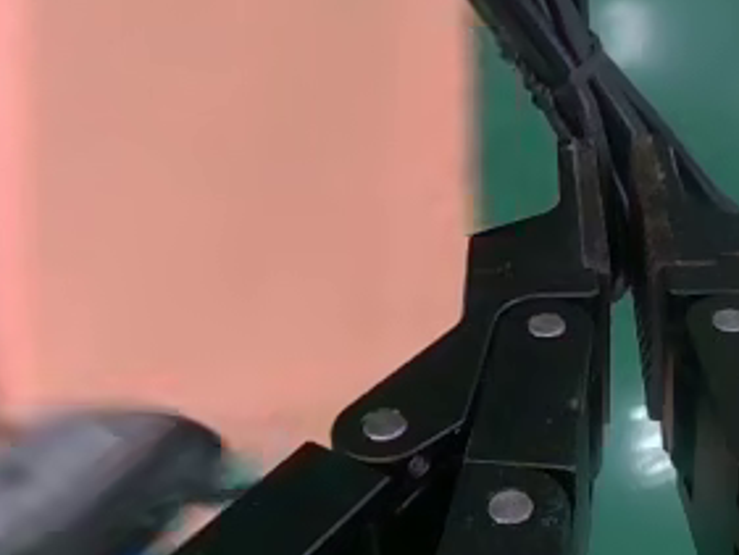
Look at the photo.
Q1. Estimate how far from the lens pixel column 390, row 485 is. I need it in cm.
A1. Maybe 9.8 cm.

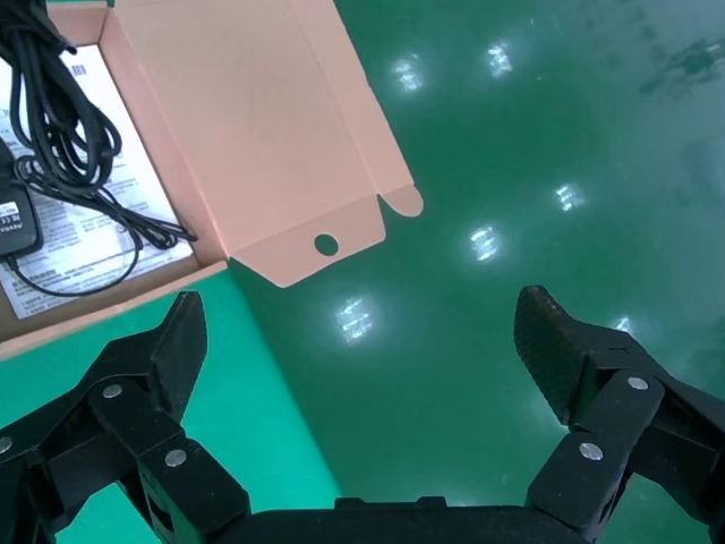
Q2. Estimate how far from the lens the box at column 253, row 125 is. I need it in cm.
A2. Maybe 43.6 cm.

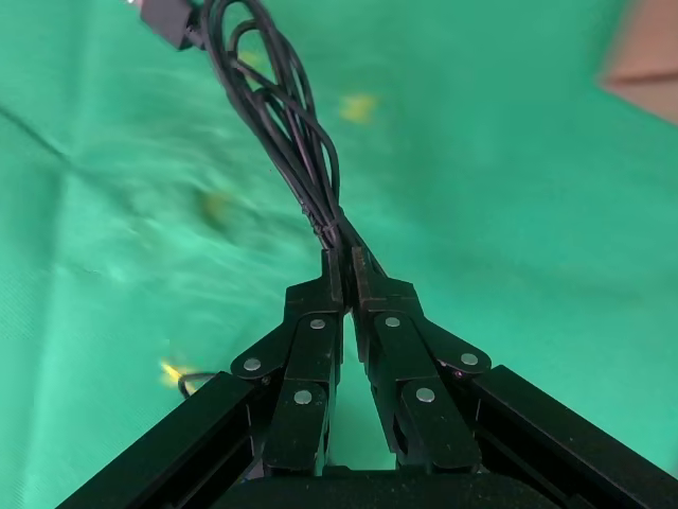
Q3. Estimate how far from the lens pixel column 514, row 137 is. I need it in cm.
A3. Maybe 24.9 cm.

